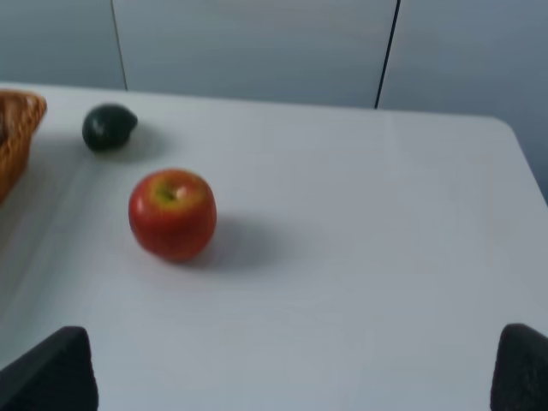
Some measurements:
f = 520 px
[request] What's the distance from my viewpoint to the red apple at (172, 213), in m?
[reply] approximately 0.446 m
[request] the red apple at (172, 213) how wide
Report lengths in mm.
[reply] approximately 75 mm
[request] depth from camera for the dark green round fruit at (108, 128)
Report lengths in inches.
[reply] approximately 23.2 in
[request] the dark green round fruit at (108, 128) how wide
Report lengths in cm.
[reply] approximately 5.7 cm
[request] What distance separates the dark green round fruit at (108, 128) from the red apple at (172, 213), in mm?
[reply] approximately 199 mm
